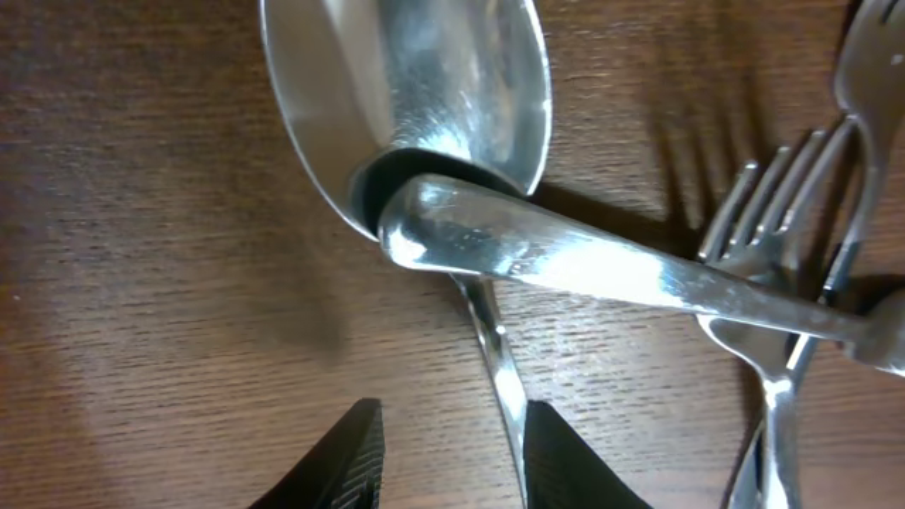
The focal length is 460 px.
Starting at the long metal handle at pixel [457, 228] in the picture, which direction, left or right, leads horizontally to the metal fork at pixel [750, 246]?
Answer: right
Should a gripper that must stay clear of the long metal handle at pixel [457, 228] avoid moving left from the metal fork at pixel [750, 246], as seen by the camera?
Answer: yes
